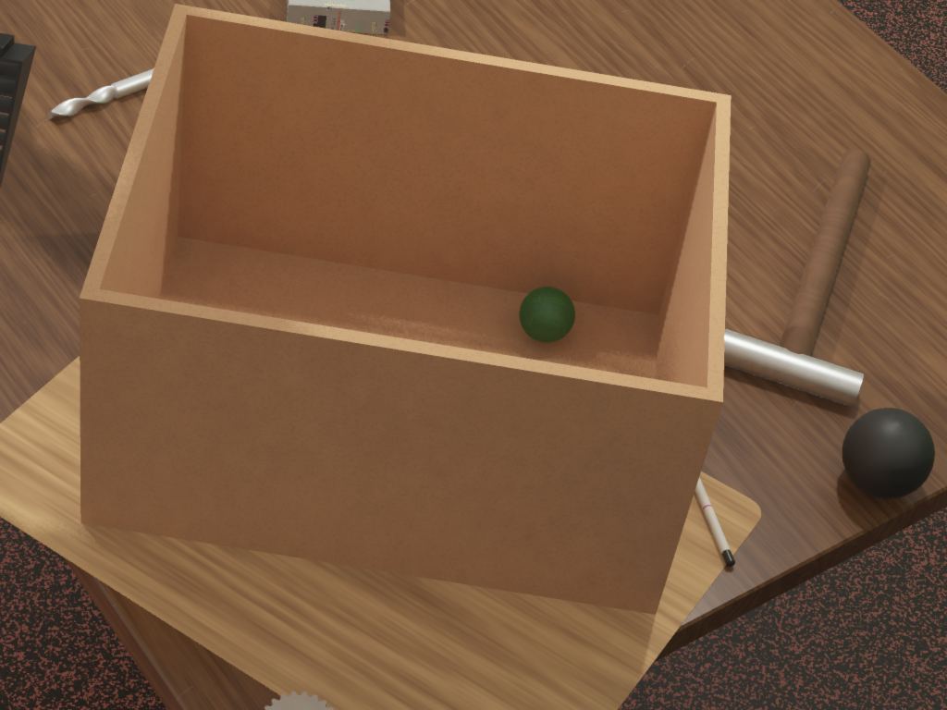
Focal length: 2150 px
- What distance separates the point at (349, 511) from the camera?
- 144 cm.
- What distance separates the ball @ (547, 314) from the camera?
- 162 cm.
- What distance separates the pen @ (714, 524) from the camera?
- 154 cm.
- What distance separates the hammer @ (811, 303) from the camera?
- 168 cm.
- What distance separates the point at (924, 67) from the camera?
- 315 cm.
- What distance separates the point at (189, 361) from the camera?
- 135 cm.
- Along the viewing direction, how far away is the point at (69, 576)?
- 233 cm.
